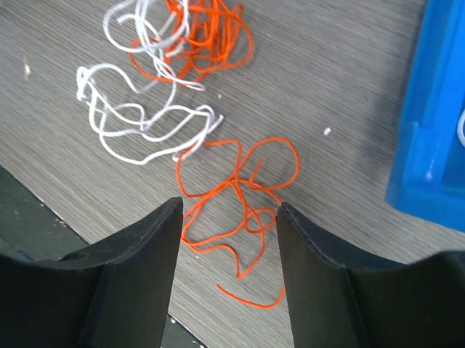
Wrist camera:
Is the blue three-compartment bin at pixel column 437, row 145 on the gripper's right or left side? right
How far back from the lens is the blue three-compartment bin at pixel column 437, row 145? 121mm
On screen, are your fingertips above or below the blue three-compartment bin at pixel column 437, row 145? below
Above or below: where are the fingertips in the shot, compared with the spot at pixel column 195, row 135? below
